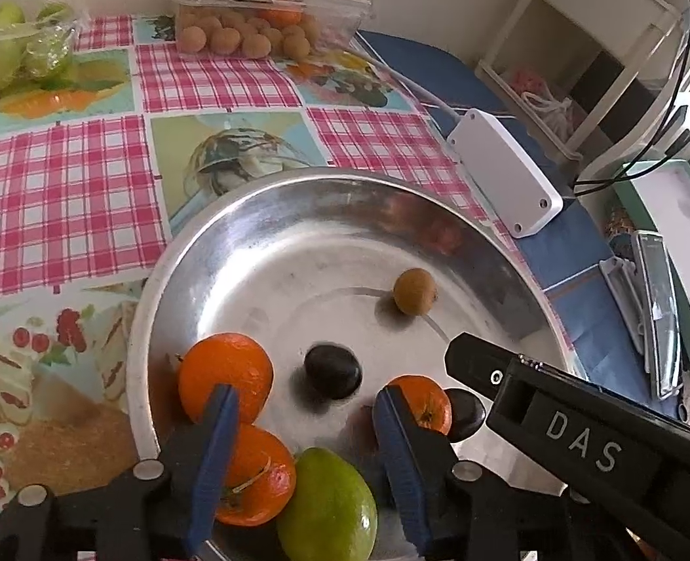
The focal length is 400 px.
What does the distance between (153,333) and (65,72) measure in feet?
0.833

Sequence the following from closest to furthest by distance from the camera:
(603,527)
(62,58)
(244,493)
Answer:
(603,527), (244,493), (62,58)

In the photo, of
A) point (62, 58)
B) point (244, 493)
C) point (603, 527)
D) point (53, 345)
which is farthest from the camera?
point (62, 58)

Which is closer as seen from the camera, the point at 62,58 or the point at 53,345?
the point at 53,345

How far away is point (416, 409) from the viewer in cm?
16.2

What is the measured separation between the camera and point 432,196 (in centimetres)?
23.7

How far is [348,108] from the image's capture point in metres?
0.311

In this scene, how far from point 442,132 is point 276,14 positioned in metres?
0.184

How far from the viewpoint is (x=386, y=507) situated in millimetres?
163

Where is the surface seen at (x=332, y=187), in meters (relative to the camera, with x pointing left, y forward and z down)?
(0.006, 0.215, -0.050)

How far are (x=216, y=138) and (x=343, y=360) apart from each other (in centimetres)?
16.7

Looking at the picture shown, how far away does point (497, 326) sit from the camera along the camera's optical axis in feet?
0.777

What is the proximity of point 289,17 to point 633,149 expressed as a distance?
39.0 cm

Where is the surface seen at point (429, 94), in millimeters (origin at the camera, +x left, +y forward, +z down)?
(-84, 352, -177)

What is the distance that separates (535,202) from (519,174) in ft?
0.087

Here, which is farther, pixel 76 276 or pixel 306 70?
pixel 306 70

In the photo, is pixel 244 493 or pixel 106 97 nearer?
pixel 244 493

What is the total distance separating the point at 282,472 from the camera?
0.119 m

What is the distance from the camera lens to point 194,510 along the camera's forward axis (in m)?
0.065

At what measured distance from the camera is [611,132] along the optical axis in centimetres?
66.6

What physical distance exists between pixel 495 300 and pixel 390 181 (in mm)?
97

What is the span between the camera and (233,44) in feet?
0.978

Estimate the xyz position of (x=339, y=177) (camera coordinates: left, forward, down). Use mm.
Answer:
(3, 214, -56)
